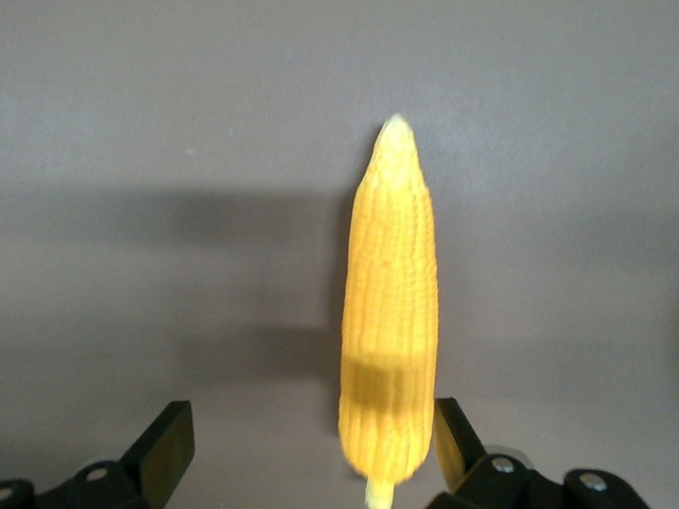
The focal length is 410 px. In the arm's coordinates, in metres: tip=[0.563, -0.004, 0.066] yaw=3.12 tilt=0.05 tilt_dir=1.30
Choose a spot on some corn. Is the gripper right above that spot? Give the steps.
Corn: pixel (389, 320)
Where the gripper would land: (323, 339)
Gap right in the picture ≈ 0.032 m
Gap up in the picture ≈ 0.028 m
Picture right, in the arm's axes = (cos(yaw), sin(yaw)) = (cos(3.12), sin(3.12)) = (-1.000, 0.022)
Picture up, in the arm's axes = (-sin(yaw), cos(yaw)) = (-0.022, -1.000)
Move = gap right · picture right + gap up · picture up = 0.032 · (-1.000, 0.022) + 0.028 · (-0.022, -1.000) = (-0.033, -0.027) m
Goal = tip + move = (0.563, -0.004) + (-0.033, -0.027) = (0.530, -0.031) m
Length of the move = √((-0.033)² + (-0.027)²) = 0.043 m
Lined up (within 0.02 m)? 0.043 ≥ 0.02, so no
